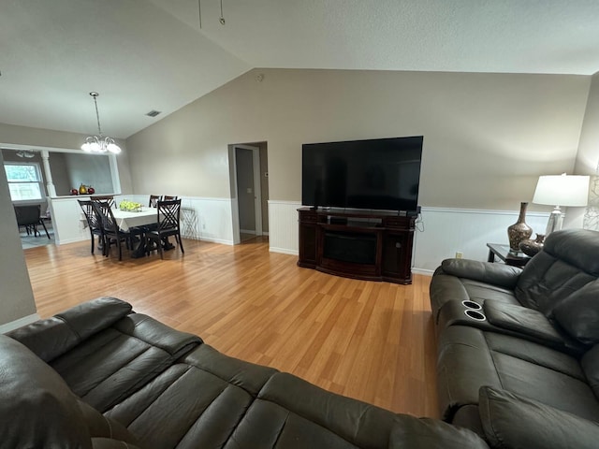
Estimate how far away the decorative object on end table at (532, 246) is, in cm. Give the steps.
Edges: (520, 249), (544, 236)
Real size ≈ 27.1 cm
Size in the image = √((544 - 520)² + (249 - 236)²) = 27 px
Focal length ≈ 250 px
Depth = focal length · real size / size in the image = 250 · 27.1 / 27 = 250.9 cm
